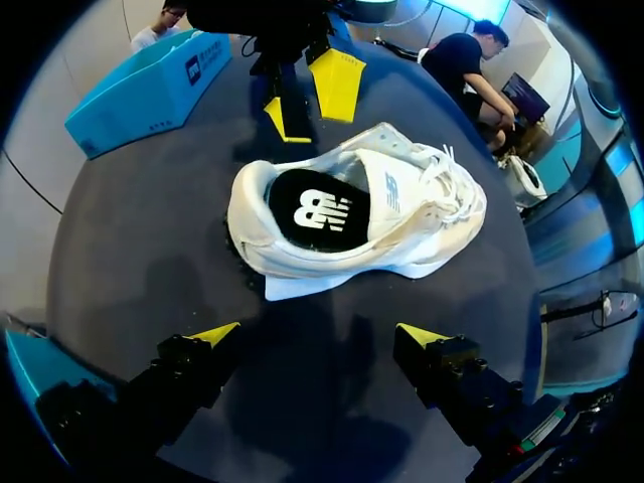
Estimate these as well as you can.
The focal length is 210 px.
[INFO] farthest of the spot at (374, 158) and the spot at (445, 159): spot at (445, 159)
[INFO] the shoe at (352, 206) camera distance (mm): 161
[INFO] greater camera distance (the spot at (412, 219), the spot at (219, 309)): spot at (219, 309)
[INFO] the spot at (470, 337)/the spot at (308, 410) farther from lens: spot at (470, 337)
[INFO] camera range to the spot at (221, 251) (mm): 205
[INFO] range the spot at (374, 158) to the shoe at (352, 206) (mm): 42
